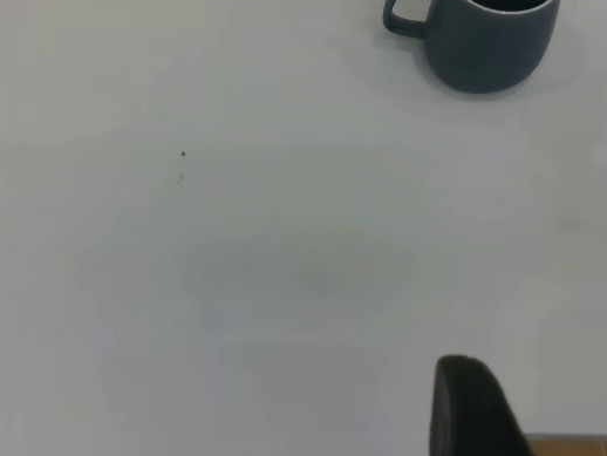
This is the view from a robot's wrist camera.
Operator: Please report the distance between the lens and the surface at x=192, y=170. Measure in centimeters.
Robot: 53.8 cm
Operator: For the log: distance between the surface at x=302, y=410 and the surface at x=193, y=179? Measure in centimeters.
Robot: 19.0 cm
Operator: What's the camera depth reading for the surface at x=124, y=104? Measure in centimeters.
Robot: 56.5 cm
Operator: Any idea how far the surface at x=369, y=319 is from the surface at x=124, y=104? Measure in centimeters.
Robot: 25.7 cm
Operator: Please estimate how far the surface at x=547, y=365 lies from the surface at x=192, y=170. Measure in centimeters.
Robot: 28.4 cm
